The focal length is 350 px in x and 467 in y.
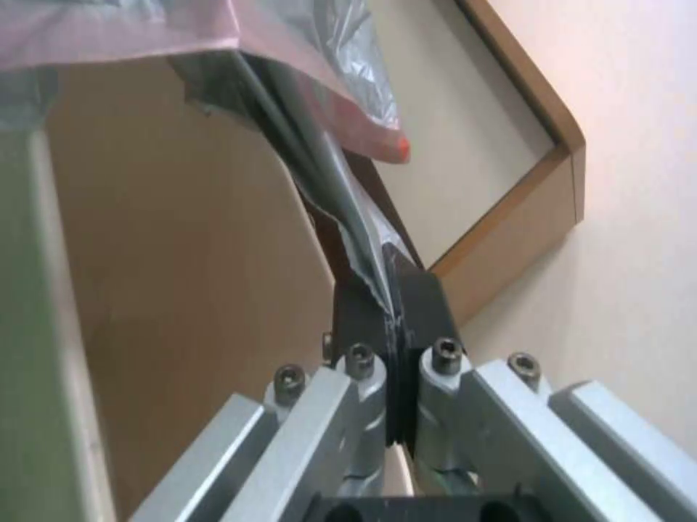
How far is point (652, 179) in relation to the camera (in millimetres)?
518

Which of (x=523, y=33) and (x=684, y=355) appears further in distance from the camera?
(x=523, y=33)

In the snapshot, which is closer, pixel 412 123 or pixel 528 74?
pixel 528 74

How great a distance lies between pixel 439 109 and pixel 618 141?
0.372m

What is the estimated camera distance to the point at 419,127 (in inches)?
15.05

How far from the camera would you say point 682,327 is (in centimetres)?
48.9

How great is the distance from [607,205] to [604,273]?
8.1 centimetres

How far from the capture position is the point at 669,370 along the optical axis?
1.623ft

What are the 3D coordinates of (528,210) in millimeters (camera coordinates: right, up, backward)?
(185, 38, -358)

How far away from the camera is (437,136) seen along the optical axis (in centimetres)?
37.1

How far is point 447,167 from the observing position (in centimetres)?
36.3

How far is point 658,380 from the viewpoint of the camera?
50.2 cm

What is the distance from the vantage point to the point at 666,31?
0.518m

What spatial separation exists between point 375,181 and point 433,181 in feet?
0.224

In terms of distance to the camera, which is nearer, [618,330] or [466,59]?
[466,59]

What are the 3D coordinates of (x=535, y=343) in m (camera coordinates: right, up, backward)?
(0.322, -0.108, -0.598)

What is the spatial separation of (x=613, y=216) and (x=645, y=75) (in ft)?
0.543
